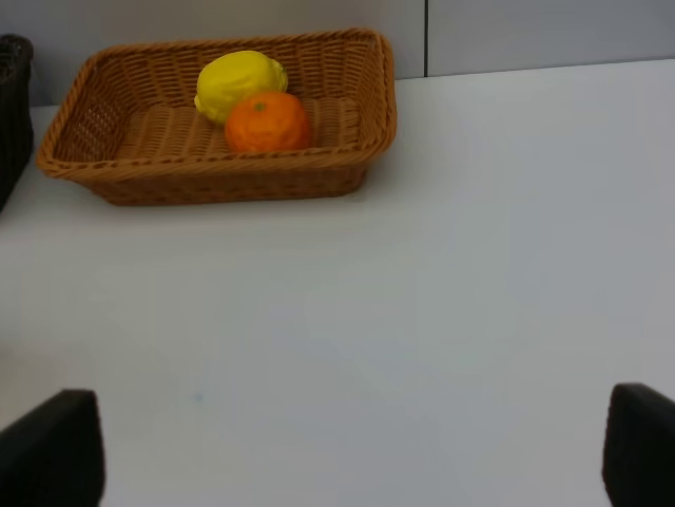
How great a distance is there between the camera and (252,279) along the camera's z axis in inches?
20.01

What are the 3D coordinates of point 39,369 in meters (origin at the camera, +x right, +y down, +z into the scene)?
(-0.218, 0.082, 0.470)

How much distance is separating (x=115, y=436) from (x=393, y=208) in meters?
0.281

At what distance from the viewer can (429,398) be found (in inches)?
16.51

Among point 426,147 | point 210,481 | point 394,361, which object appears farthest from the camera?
point 426,147

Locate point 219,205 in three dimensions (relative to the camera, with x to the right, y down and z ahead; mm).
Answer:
(-105, -46, 573)

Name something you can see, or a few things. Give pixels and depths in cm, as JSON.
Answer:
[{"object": "orange", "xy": [269, 121], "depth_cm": 53.0}, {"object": "lemon", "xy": [239, 86], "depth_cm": 56.5}]

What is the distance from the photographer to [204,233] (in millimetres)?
550

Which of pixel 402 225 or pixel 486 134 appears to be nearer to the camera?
pixel 402 225

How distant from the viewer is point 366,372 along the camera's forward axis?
0.438m

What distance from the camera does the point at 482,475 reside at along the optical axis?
38.1cm

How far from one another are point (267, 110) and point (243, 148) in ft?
0.128

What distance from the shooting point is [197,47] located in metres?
0.623

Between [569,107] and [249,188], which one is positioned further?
[569,107]

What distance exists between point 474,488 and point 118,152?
17.54 inches

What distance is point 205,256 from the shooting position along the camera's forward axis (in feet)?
1.744

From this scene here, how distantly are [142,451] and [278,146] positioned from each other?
0.258 m

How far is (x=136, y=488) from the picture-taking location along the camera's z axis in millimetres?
399
